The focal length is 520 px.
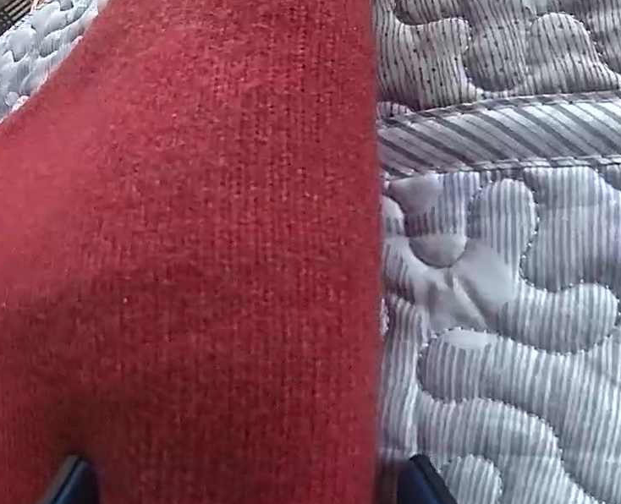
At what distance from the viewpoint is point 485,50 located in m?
0.14

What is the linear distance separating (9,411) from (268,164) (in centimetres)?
9.2

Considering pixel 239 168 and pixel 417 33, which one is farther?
pixel 417 33

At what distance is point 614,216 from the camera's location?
4.66 inches

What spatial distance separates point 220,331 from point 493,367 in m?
0.08

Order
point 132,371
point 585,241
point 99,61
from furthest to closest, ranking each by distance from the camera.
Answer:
point 99,61 → point 585,241 → point 132,371

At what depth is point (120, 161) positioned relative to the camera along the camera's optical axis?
115mm

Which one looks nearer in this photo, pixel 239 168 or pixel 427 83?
pixel 239 168

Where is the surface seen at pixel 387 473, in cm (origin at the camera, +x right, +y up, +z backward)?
(2.3, -6.2, -13.7)

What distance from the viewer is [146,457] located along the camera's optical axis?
0.09 meters

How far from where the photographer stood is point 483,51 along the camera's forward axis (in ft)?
0.46

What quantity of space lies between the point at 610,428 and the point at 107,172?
0.455 ft

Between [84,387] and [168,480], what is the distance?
1.15 inches

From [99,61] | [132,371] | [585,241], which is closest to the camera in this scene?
[132,371]

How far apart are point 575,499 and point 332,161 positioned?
4.08 inches

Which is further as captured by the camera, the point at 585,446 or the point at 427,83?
the point at 427,83

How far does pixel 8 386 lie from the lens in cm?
11.7

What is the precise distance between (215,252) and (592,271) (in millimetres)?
95

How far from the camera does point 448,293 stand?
0.14 meters

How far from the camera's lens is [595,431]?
0.11 m

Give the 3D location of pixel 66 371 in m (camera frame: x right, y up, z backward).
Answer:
(-0.055, -0.026, -0.106)

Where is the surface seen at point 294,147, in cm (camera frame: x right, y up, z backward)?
(-0.3, 2.3, -11.1)

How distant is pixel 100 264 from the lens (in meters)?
0.11
